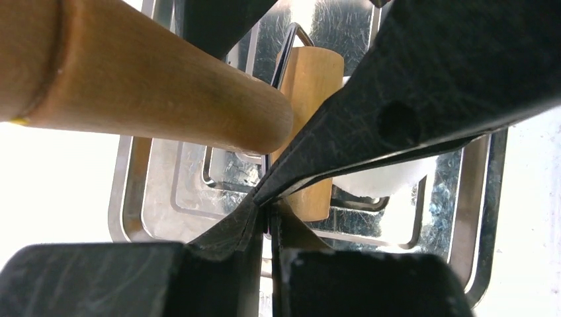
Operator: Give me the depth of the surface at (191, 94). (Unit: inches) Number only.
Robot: 2.9
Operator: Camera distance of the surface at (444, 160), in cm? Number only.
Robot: 19.1
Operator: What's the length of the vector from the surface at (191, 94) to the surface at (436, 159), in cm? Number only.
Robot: 17.5
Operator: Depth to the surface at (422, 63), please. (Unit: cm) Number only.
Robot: 4.1
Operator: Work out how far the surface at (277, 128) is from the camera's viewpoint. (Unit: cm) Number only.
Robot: 11.0
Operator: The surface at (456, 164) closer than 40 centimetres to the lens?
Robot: yep
